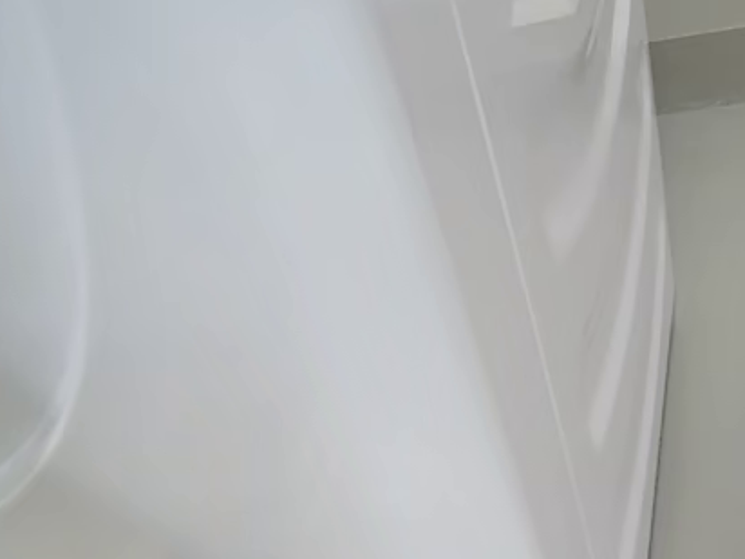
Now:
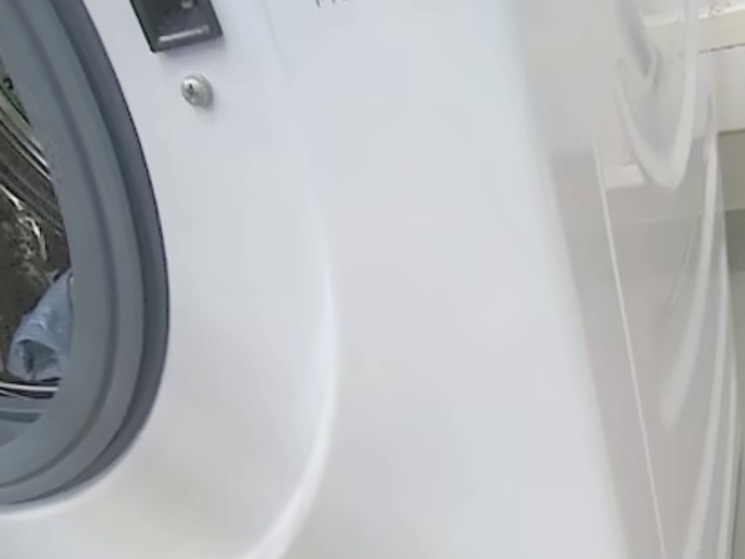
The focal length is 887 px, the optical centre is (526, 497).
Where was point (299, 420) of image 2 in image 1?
[58, 241]
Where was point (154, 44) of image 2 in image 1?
out of view
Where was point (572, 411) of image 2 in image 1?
[397, 203]
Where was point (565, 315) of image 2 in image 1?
[366, 50]
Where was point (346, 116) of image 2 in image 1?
out of view
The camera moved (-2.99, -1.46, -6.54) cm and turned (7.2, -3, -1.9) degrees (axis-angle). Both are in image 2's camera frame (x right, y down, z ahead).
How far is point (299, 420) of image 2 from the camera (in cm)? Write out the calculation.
In image 1: (58, 241)
Lens distortion: small
Without the rotation = (58, 241) rotated by (-7.2, 3, 1.9) degrees = (134, 349)
Parallax in x = 134 - 299 = -165 px
Pixels from centre = 134 - 526 = -392 px
Depth = (focal length × move right - pixels from centre × move ahead) / parallax = (887 × (-2.99) - (-392) × (-6.54)) / (-165) = (-2652.13 - 2563.68) / (-165) = -5215.81 / (-165) = 31.6 cm
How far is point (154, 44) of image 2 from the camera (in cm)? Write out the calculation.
In image 1: out of view, so can't triangulate
Depth by eye ≈ 23.5 cm
